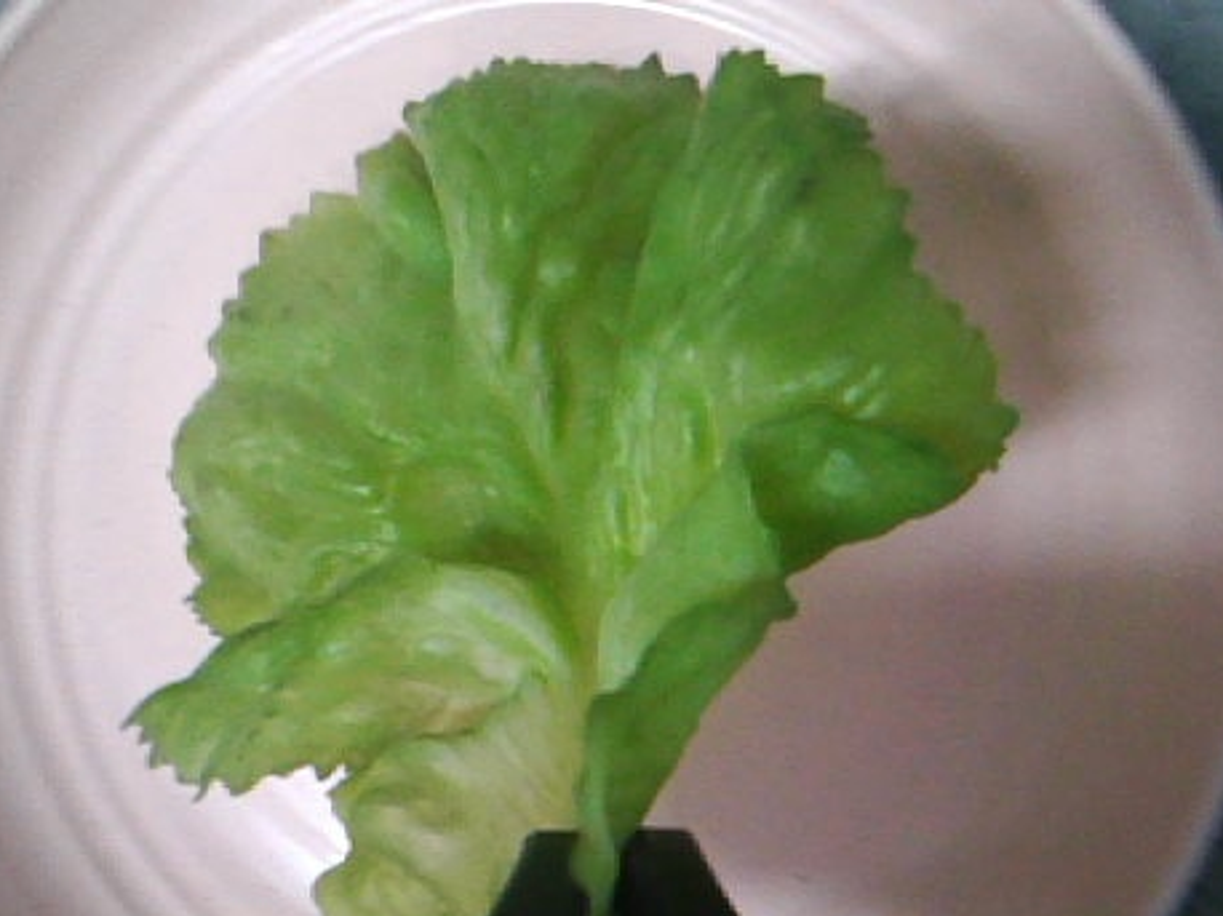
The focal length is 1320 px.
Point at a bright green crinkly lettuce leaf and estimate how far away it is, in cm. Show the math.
Location: (610, 359)
Opposite edges: (248, 785), (839, 110)
Apparent span = √((839 − 248)² + (785 − 110)²) = 897 px
Actual span ≈ 9.6 cm
Depth = focal length × actual span ÷ apparent span = 1320 × 9.6 ÷ 897 = 14.1 cm
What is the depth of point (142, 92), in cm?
20.3
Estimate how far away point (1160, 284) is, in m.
0.166
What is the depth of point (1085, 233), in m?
0.171
